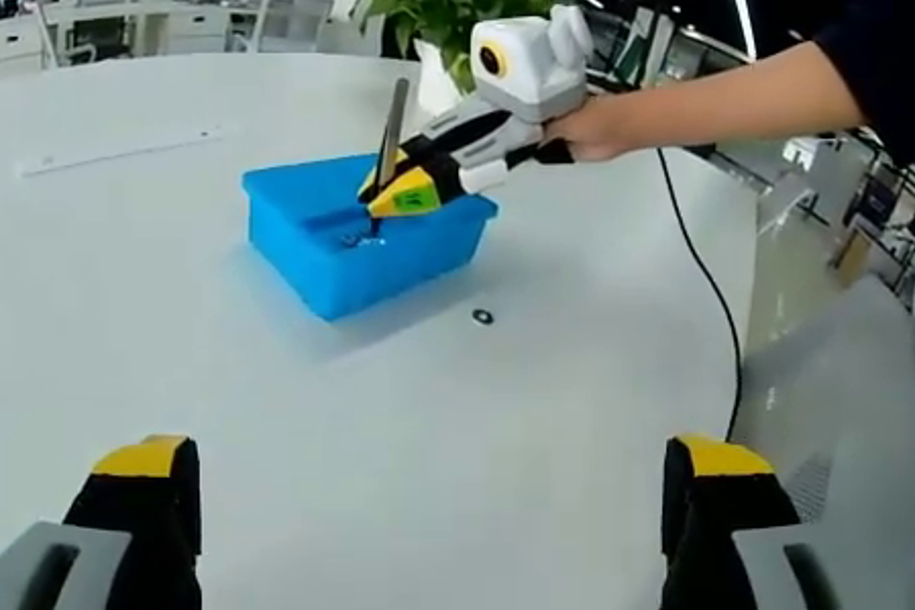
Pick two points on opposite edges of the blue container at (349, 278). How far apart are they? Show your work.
Actual size: about 17.6 cm
Edge pixels: (259, 249), (491, 216)
Size in pixels = sqrt((491 - 259)^2 + (249 - 216)^2) = 234 px
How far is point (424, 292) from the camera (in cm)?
31.3
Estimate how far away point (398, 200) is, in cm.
29.2
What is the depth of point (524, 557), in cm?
15.7
